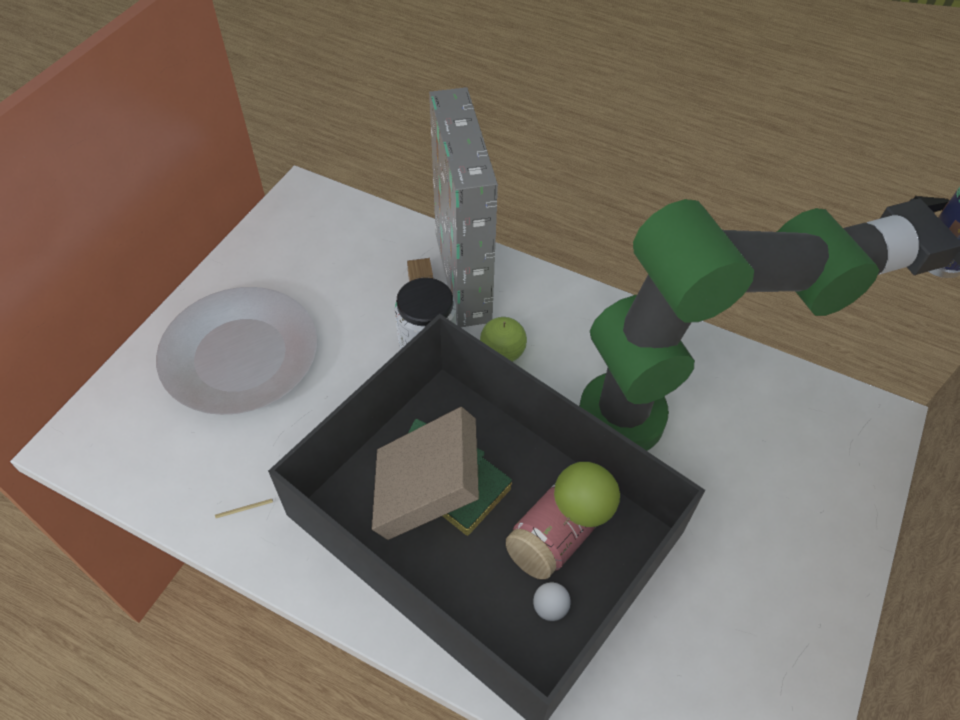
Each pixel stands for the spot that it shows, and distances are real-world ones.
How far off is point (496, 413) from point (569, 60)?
2120 millimetres

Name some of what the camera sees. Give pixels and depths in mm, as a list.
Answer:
- ball [552, 601]: 934 mm

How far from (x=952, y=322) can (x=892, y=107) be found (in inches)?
36.42

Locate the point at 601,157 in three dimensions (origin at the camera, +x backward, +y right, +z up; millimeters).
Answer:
(-2604, 385, 641)

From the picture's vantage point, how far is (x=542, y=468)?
1.079 metres

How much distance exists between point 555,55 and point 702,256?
7.539 feet

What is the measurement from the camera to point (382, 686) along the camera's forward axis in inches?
65.64

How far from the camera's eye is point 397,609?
3.176 ft

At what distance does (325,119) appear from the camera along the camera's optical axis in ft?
8.846

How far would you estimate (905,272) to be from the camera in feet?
7.667

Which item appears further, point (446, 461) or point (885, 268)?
point (885, 268)

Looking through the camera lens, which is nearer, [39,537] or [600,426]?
[600,426]

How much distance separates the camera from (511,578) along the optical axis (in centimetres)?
99.2

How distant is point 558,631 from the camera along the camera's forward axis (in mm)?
956

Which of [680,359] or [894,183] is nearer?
[680,359]

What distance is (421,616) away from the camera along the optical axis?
0.909 meters

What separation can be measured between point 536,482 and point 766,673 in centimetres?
34.7

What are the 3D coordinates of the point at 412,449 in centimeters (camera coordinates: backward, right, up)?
(-94.4, -7.7, -10.3)
